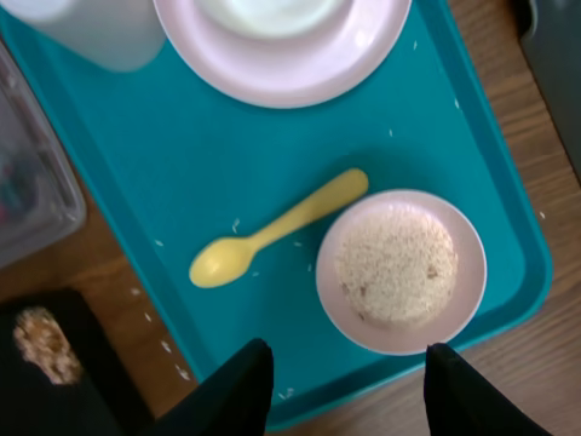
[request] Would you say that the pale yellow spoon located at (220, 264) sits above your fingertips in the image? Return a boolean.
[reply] True.
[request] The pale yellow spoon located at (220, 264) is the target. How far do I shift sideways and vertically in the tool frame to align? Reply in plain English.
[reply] Move 100 millimeters left and 94 millimeters down.
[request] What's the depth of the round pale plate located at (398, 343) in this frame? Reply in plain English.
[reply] About 294 millimeters.
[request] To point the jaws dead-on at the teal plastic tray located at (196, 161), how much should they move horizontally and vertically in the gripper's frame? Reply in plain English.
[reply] You'd move 122 millimeters left and 24 millimeters down.
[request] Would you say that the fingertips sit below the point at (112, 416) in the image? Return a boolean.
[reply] False.
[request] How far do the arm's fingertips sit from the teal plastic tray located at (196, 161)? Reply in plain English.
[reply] 261 millimeters.
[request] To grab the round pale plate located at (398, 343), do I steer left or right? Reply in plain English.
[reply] Looks like right.
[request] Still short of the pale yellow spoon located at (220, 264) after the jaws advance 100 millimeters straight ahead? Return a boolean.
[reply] true
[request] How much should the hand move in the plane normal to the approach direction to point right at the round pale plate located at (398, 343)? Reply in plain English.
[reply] Move 37 millimeters right and 141 millimeters down.
